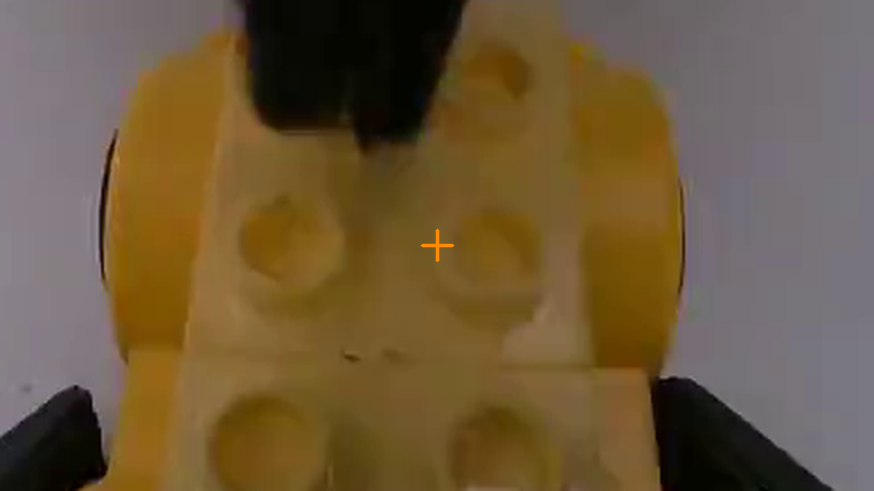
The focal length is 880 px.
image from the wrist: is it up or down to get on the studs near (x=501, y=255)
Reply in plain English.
Pointing the TCP at the studs near (x=501, y=255) means moving it in the image up.
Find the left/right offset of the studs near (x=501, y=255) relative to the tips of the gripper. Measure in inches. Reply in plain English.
With respect to the gripper tips, the lateral displacement of the studs near (x=501, y=255) is 0.4 in to the right.
